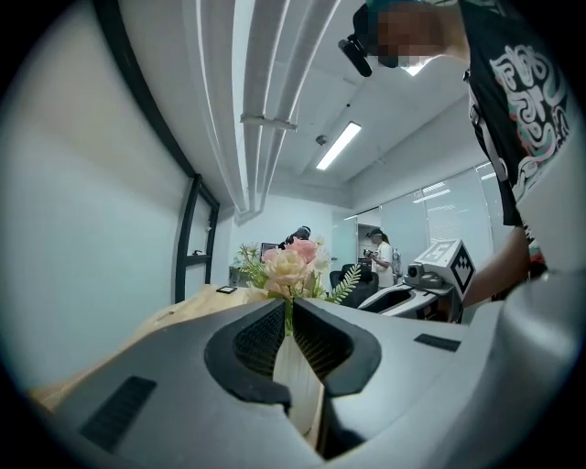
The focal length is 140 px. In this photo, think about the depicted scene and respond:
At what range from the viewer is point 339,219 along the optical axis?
13.187ft

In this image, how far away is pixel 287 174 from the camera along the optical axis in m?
3.759

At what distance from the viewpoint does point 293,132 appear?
2.397 metres

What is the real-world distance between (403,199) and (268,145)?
318.8 centimetres

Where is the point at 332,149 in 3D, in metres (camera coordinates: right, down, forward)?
(0.723, -1.460, 2.193)

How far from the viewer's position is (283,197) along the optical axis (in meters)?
3.630

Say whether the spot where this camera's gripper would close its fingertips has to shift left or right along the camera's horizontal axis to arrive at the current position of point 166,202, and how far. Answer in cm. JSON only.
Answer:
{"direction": "left", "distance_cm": 103.8}

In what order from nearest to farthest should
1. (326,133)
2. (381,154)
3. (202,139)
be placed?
1. (202,139)
2. (326,133)
3. (381,154)

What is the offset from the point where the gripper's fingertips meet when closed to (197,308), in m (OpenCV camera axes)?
(-0.516, 0.359, 0.484)

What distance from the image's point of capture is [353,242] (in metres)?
4.037

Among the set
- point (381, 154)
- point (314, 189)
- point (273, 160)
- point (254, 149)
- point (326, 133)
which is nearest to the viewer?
point (254, 149)

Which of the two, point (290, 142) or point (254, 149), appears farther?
point (290, 142)

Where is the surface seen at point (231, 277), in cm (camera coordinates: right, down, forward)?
(-128.4, 96.3, 267.7)

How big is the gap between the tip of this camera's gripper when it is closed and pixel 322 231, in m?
3.798

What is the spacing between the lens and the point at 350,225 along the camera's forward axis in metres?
4.092

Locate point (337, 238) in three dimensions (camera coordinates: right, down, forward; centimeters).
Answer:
(132.2, 21.1, 391.3)

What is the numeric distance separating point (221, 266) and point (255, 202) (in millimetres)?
1432

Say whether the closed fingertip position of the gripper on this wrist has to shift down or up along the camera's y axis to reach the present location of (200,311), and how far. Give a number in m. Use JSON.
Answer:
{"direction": "down", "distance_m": 0.355}

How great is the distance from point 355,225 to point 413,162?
2.381 meters

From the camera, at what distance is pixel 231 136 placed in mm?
1046

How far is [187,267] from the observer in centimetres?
134.9

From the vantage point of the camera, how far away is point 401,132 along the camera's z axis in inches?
78.78

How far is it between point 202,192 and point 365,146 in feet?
10.879

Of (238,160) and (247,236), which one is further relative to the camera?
(247,236)

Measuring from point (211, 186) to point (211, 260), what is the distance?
1.194 meters

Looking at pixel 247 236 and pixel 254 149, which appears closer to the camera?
pixel 254 149

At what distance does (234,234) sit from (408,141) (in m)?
4.566
